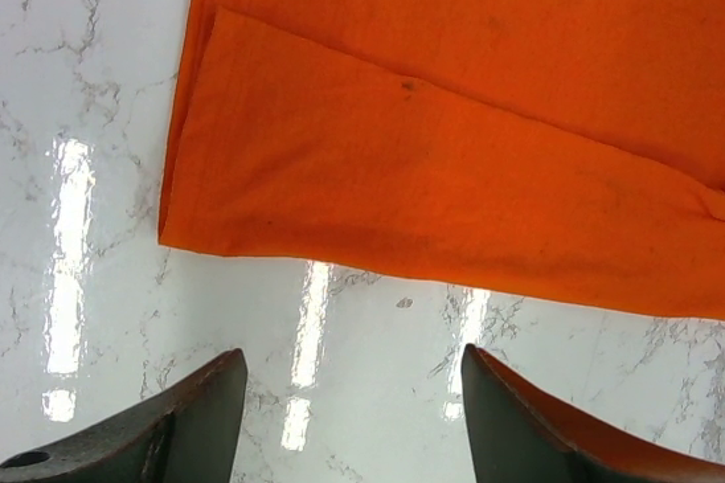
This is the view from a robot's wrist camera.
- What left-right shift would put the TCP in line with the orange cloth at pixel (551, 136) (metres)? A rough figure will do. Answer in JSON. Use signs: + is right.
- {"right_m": 0.13}
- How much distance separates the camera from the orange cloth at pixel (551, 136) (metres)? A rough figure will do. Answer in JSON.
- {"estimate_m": 0.33}
